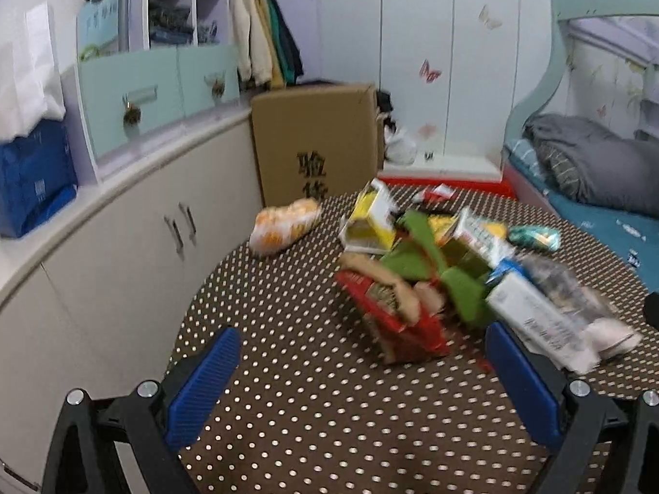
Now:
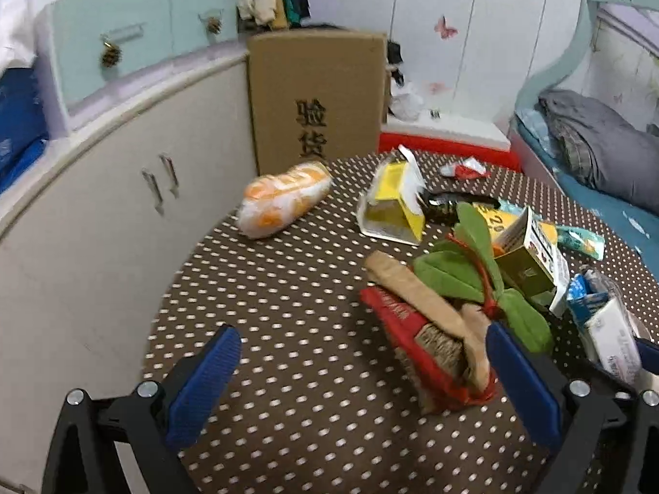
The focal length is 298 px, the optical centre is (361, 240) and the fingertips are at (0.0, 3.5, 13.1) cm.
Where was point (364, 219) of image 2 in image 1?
[347, 236]
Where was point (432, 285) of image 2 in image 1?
[392, 271]
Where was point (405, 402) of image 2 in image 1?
[373, 357]
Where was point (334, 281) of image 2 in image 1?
[322, 280]
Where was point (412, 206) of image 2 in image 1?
[381, 222]
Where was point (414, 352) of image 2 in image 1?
[370, 308]
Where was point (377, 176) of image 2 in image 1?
[356, 203]
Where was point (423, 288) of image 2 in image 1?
[377, 265]
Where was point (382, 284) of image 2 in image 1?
[348, 267]
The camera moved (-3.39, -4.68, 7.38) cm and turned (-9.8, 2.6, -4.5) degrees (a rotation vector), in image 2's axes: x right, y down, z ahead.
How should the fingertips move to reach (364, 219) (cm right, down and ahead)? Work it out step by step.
In image 1: (347, 236)
Lens distortion: small
Without the rotation = (347, 236) rotated by (9.8, -2.6, 4.5) degrees = (335, 183)
Shift in y = 183 - 219 = -36 px
Pixels from centre = 183 - 240 = -57 px
Depth = (focal length * move down - pixels from centre * move ahead) / shift = (298 * (-4.68) - (-57) * 7.38) / (-36) = (-1394.64 - (-420.66)) / (-36) = -973.98 / (-36) = 27.1 cm
Right of the camera = (x - centre x) * depth / focal length = (364 - 361) * 27.1 / 298 = 0.3 cm
Down from the camera = (y - centre y) * depth / focal length = (219 - 240) * 27.1 / 298 = -1.9 cm
From the fingertips = (right, down, depth) - fingertips = (0.3, -1.9, 27.1) - (0.0, 3.5, 13.1) = (0.3, -5.4, 14.0) cm
Would the fingertips close on that exact spot? no
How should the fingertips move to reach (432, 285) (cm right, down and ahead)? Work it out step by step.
In image 1: (392, 271)
Lens distortion: small
Without the rotation = (392, 271) rotated by (9.8, -2.6, 4.5) degrees = (378, 222)
Shift in y = 222 - 285 = -63 px
Pixels from centre = 222 - 240 = -18 px
Depth = (focal length * move down - pixels from centre * move ahead) / shift = (298 * (-4.68) - (-18) * 7.38) / (-63) = (-1394.64 - (-132.84)) / (-63) = -1261.8 / (-63) = 20.0 cm
Right of the camera ≈ 4.9 cm
Down from the camera ≈ 3.1 cm
From the fingertips = (right, down, depth) - fingertips = (4.9, 3.1, 20.0) - (0.0, 3.5, 13.1) = (4.9, -0.4, 6.9) cm
Would the fingertips close on that exact spot? no
